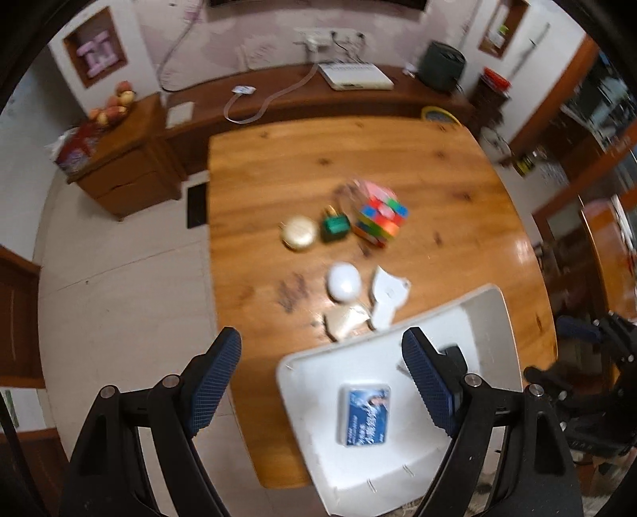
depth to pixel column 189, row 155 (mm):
999
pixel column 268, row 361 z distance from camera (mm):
303
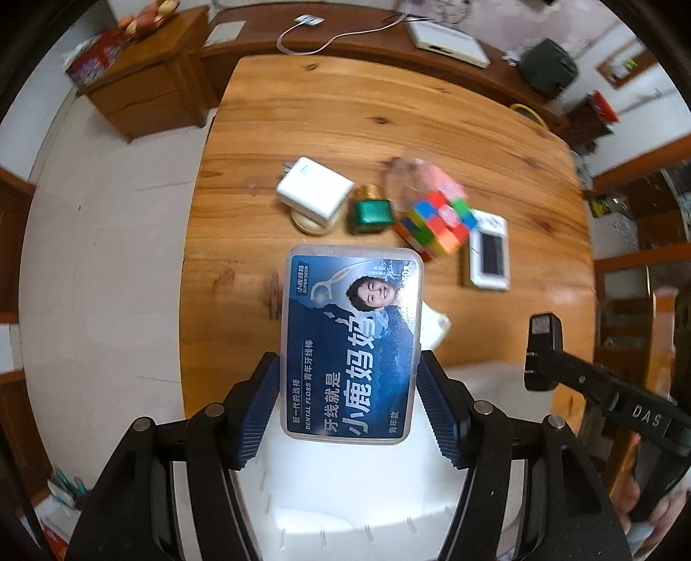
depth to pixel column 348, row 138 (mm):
276
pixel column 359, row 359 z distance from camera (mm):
101
